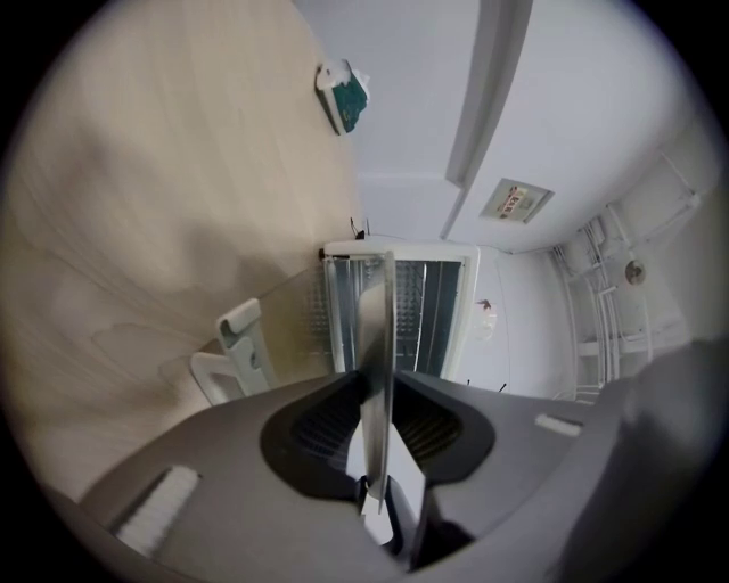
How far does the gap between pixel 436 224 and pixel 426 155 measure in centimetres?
67.1

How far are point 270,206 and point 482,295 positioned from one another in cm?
187.7

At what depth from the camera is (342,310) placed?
0.331 metres

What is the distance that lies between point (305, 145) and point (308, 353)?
0.324m

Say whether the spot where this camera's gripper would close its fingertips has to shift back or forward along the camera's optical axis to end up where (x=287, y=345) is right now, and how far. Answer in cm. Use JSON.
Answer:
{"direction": "forward", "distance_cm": 8.5}

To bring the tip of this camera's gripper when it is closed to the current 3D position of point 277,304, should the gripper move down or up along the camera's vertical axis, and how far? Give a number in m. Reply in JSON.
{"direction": "up", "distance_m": 0.038}

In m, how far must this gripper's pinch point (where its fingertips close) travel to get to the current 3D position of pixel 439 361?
0.287

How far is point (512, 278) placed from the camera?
5.078 ft

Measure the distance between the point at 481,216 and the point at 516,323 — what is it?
3.719ft

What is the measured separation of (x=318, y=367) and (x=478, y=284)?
5.894 ft

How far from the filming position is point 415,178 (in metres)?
1.084

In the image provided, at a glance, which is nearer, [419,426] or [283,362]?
[419,426]

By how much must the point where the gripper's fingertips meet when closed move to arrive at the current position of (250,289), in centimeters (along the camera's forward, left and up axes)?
(2.7, 11.4, 5.5)

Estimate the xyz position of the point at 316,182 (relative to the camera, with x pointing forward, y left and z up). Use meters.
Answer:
(0.263, 0.089, 0.188)

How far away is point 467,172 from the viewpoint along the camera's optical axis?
0.970 metres

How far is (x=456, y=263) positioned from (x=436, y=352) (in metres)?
0.194

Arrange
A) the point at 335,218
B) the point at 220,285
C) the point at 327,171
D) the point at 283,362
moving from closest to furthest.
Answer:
the point at 220,285, the point at 283,362, the point at 327,171, the point at 335,218

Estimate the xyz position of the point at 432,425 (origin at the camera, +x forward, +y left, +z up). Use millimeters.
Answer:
(60, -28, -58)

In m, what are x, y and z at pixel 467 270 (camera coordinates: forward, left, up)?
(0.250, -0.159, 0.033)

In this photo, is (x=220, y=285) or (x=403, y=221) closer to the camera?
(x=220, y=285)

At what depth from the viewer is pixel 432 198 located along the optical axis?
1219mm

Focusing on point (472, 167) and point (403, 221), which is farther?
point (403, 221)

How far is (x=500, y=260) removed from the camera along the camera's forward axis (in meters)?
1.616

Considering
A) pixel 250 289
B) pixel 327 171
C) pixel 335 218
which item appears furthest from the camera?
pixel 335 218

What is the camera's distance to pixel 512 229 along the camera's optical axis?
1.318 metres

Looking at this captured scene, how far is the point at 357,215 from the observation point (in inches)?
25.63

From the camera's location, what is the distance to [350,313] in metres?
0.367
